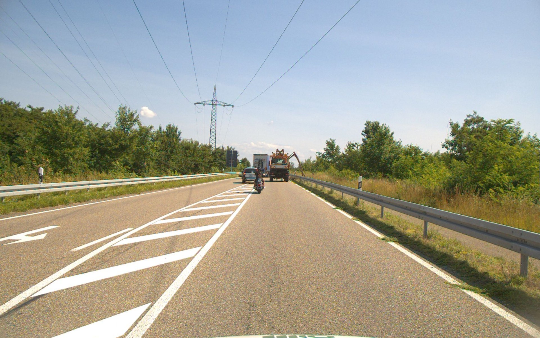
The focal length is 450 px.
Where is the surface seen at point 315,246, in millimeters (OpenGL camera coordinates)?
(814, -1520, -9029)

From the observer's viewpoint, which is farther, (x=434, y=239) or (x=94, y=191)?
(x=94, y=191)

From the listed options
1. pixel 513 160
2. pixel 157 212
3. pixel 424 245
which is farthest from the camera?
pixel 513 160

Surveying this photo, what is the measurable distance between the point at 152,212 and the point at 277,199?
337 inches

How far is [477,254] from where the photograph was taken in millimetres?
8068

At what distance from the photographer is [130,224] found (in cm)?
1196

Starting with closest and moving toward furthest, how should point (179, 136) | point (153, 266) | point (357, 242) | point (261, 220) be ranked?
point (153, 266), point (357, 242), point (261, 220), point (179, 136)

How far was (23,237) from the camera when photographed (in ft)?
31.4

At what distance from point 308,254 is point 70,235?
210 inches

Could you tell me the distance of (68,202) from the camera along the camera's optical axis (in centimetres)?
1697

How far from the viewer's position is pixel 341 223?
510 inches

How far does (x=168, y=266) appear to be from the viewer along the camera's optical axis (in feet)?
23.3

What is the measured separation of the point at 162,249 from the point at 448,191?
45.7ft

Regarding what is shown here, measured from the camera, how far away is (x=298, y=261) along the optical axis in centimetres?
748

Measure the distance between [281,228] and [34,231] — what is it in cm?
586

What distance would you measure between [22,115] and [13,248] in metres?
80.2

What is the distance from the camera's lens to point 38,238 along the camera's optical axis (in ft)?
31.0

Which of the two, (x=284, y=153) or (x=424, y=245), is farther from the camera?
(x=284, y=153)

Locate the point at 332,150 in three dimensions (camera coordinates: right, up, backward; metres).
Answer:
(10.12, 2.54, -78.71)

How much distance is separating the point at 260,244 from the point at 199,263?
6.65 ft

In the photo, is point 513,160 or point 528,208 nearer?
point 528,208

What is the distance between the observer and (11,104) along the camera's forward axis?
262ft

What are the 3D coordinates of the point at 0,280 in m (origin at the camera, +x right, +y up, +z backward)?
(-3.57, -1.42, -5.91)
